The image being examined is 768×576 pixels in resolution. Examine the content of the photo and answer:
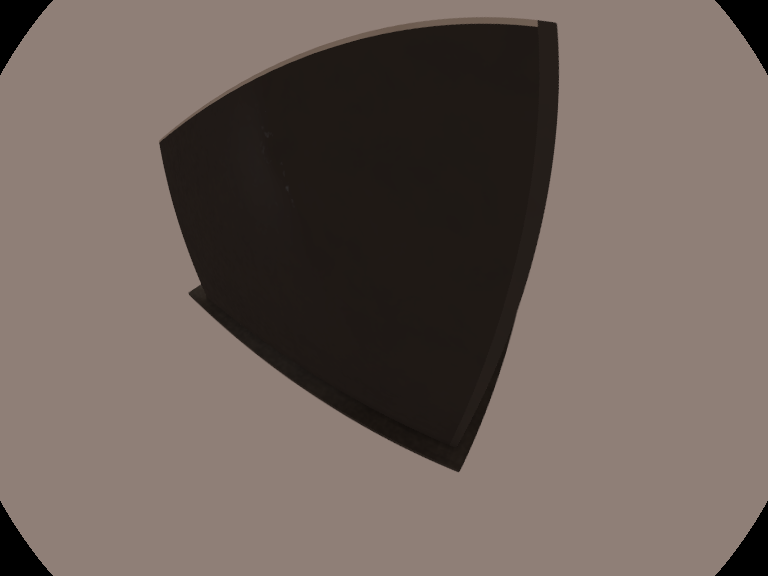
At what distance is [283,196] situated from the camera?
1223 millimetres

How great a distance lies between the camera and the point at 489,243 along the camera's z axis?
804mm

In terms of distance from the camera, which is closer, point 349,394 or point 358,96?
point 358,96

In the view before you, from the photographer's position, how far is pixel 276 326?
2.107m

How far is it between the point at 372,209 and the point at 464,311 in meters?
0.532

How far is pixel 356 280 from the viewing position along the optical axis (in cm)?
124.4

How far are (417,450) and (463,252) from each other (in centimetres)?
147.9

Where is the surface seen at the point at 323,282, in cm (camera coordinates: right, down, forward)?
(-32.5, -3.0, 139.8)

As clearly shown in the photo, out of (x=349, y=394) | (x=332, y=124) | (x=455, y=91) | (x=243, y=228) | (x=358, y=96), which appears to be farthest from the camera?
(x=349, y=394)

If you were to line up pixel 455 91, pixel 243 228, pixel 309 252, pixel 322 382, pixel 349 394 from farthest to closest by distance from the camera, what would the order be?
pixel 322 382 → pixel 349 394 → pixel 243 228 → pixel 309 252 → pixel 455 91

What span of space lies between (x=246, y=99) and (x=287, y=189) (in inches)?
23.00

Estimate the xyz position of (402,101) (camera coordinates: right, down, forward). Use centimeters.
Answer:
(5.9, -59.2, 69.5)

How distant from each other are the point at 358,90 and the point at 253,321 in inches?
90.75

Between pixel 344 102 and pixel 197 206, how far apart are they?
1954 millimetres

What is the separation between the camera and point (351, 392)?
6.447 feet

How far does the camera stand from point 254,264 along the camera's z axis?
1.769 meters

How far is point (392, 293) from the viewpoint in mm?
1160

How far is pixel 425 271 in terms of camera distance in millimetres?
1003

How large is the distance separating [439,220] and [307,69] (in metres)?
0.815

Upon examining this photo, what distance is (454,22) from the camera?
464mm

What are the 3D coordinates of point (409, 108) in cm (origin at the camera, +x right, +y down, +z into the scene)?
(8.0, -56.5, 69.8)

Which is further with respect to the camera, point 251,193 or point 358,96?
point 251,193
